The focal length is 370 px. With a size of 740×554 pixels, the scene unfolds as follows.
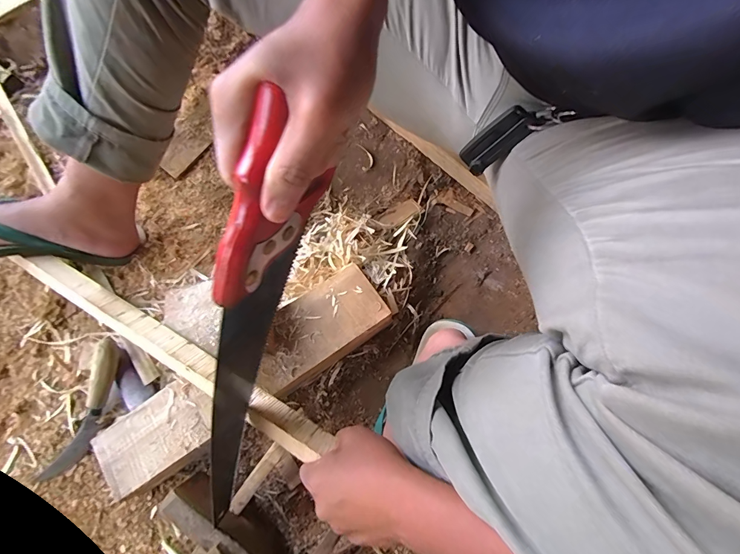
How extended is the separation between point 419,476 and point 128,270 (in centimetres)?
52.6

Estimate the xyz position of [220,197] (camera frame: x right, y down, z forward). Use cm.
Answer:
(-26.7, -14.2, 65.7)

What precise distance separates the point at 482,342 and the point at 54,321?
2.001 ft

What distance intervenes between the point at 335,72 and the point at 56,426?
612 millimetres

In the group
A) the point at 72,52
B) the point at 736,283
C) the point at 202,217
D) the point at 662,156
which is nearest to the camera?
the point at 736,283

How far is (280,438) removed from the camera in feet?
1.212

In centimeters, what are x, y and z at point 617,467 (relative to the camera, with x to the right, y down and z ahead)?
(7.7, 5.9, 11.2)

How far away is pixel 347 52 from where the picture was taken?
7.27 inches

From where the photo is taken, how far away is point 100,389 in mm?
489

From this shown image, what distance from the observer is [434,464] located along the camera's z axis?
271 mm

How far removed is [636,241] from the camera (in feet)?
0.444

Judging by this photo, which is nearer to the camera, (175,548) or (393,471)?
(393,471)

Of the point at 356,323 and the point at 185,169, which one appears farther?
the point at 185,169

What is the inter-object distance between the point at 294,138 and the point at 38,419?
599 mm

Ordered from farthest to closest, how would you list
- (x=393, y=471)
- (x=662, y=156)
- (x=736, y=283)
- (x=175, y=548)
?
(x=175, y=548) → (x=393, y=471) → (x=662, y=156) → (x=736, y=283)

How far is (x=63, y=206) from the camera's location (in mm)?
486

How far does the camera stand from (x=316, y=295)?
0.522 m

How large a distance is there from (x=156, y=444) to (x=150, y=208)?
1.265 feet

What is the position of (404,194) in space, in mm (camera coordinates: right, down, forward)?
(60, -142, 627)

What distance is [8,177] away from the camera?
25.19 inches

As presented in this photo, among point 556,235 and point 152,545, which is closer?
point 556,235

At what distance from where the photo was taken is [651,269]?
11.7 cm

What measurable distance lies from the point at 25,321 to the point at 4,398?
0.111 meters
